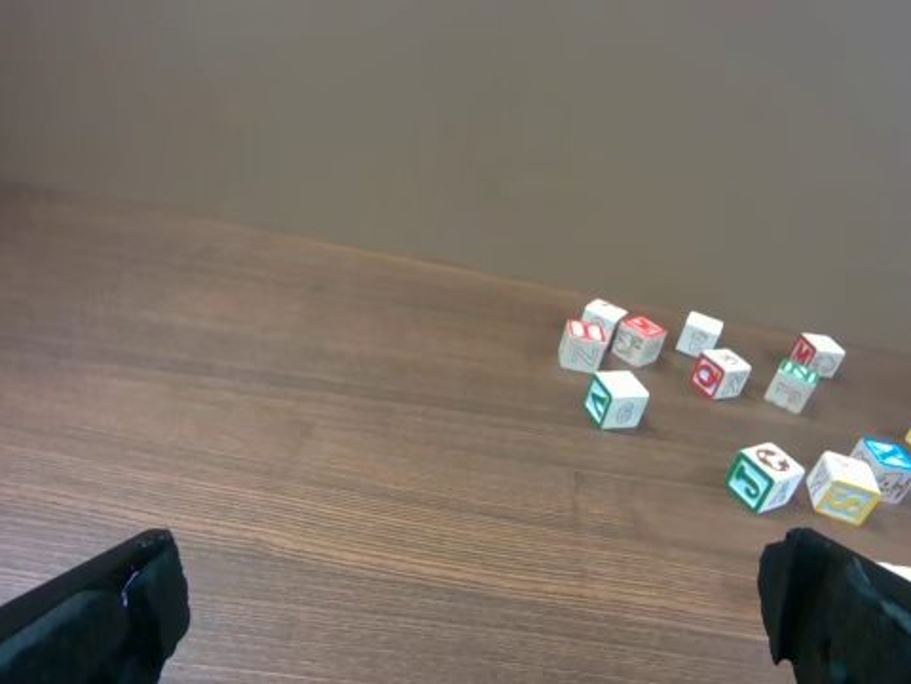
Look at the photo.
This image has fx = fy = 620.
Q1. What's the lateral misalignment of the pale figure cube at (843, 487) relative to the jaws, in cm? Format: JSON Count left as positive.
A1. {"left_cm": -22.5}

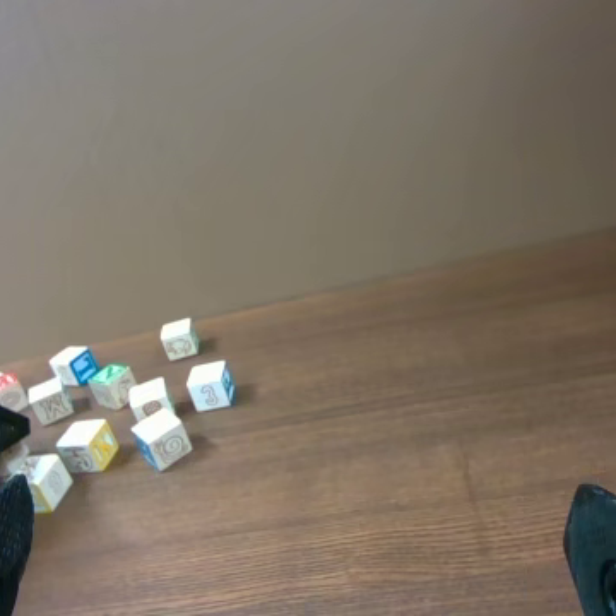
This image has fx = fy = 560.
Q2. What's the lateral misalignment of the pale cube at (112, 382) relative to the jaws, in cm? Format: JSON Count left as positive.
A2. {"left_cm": 17.1}

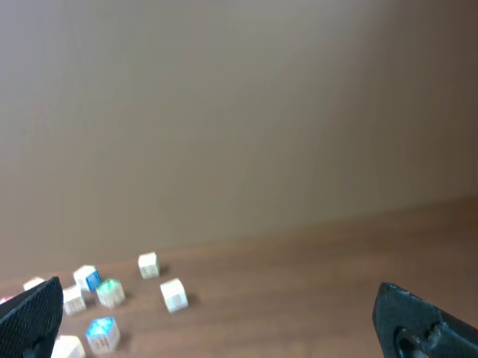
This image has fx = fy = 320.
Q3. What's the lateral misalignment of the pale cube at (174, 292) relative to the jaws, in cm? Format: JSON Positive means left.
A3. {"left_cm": 6.7}

